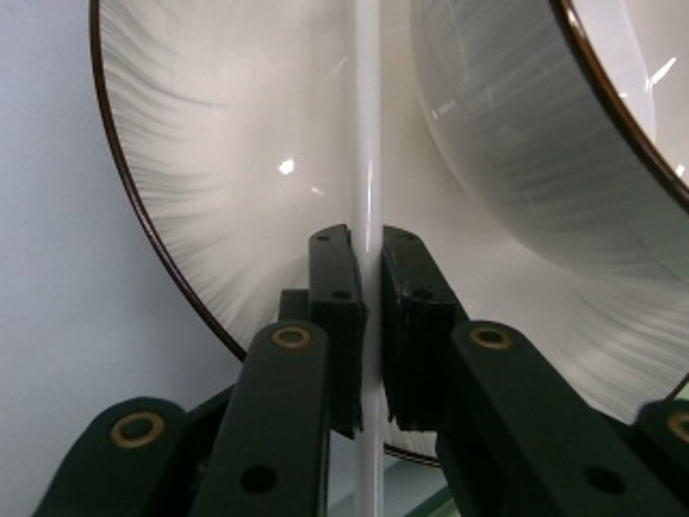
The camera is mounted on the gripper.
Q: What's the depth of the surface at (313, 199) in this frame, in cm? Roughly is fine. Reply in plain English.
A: The distance from the camera to the surface at (313, 199) is 12 cm.
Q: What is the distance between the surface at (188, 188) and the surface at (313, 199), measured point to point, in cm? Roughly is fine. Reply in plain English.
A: The segment joining the surface at (188, 188) and the surface at (313, 199) has a length of 3 cm.
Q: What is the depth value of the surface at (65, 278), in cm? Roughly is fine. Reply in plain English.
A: Measured from the camera, the surface at (65, 278) is 10 cm away.
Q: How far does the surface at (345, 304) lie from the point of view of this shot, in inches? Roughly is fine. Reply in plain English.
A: From where the picture was taken, the surface at (345, 304) is about 3 in away.
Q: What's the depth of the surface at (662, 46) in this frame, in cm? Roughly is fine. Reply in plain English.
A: The surface at (662, 46) sits 13 cm from the camera.
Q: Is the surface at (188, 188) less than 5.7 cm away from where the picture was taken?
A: Nope
